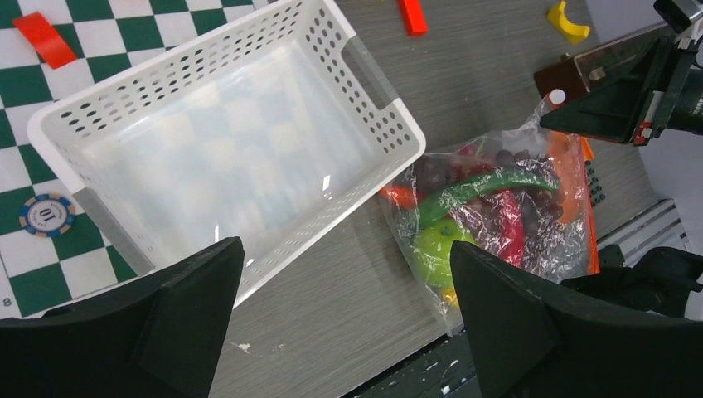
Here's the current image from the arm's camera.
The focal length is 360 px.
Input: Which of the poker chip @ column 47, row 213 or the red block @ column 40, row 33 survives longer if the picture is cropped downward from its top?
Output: the poker chip
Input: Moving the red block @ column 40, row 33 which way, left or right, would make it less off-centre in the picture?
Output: right
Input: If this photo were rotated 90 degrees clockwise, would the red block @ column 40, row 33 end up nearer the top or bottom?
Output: top
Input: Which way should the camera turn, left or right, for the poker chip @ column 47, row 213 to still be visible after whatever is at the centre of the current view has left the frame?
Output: left
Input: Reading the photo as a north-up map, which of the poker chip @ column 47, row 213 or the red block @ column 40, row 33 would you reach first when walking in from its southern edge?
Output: the poker chip
